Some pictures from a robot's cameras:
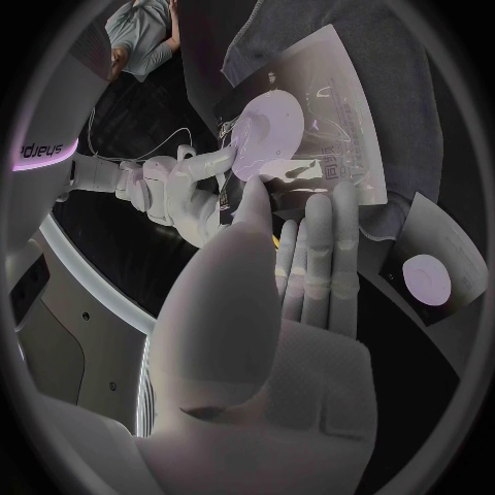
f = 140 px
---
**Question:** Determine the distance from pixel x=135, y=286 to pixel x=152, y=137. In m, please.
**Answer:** approx. 1.186m

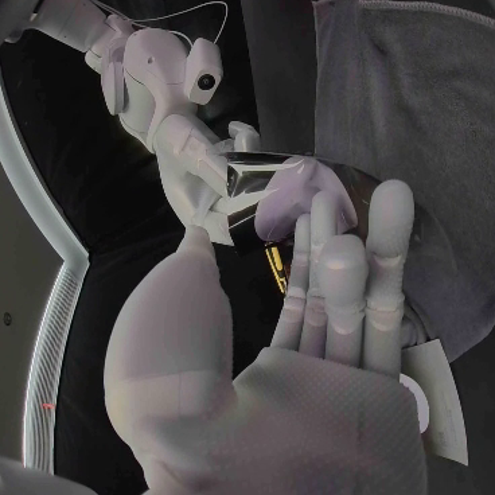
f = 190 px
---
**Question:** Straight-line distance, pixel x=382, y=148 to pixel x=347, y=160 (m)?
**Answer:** approx. 0.066m

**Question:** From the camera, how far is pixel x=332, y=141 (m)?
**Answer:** approx. 0.221m

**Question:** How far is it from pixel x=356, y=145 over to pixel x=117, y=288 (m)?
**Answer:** approx. 1.391m

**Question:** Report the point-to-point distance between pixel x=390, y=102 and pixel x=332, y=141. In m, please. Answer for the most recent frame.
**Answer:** approx. 0.111m

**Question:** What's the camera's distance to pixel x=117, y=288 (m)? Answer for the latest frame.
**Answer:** approx. 1.068m

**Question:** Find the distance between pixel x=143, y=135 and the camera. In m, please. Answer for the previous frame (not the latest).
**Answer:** approx. 0.812m

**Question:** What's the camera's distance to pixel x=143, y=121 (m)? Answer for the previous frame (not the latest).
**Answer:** approx. 0.757m

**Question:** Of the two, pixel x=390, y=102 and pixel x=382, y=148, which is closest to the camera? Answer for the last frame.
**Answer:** pixel x=390, y=102

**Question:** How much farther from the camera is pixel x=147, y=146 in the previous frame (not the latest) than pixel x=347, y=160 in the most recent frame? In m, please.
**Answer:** 0.670m

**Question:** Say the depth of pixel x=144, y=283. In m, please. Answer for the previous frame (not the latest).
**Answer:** approx. 1.187m

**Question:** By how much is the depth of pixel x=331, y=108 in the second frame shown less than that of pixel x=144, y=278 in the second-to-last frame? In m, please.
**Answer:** 0.975m

